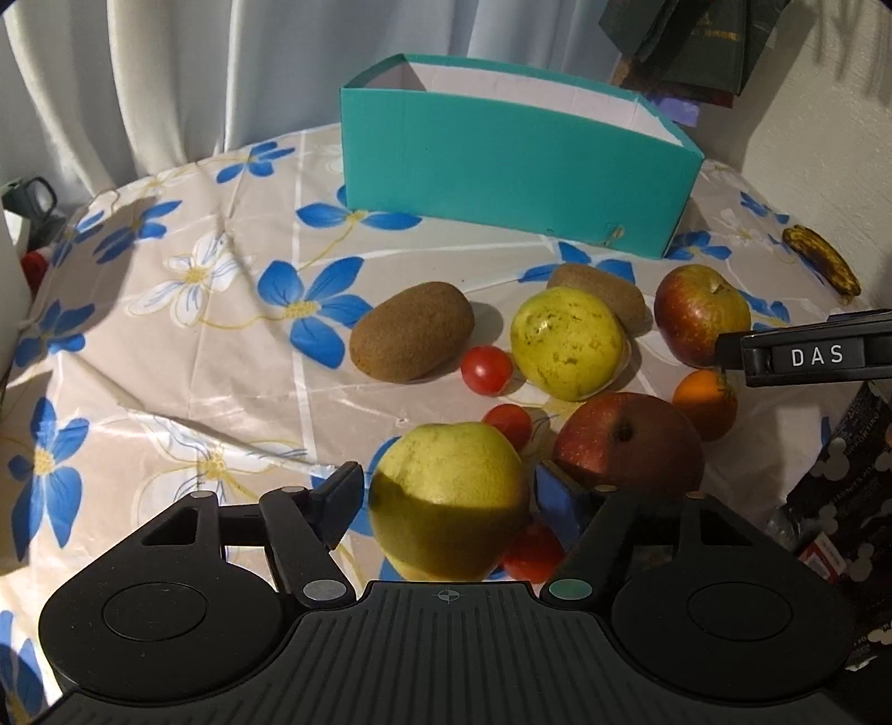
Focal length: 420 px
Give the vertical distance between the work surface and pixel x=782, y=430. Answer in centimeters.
0.0
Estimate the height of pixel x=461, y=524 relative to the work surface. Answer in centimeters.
6.2
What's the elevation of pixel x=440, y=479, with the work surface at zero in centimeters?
6.6
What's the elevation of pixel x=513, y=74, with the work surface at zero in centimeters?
9.3
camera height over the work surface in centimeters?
18.4
